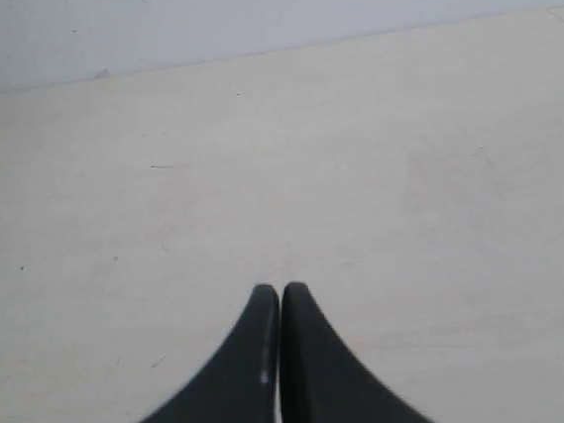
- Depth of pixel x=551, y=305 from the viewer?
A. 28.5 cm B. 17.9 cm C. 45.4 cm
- A.
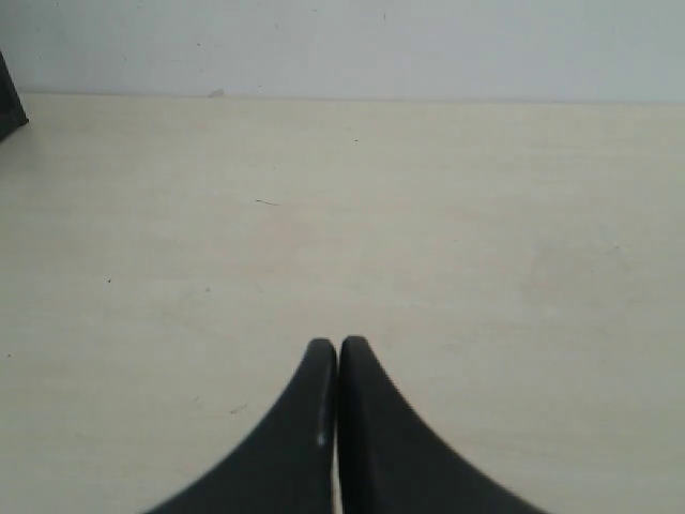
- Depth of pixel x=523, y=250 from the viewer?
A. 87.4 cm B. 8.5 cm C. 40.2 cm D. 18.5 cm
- C.
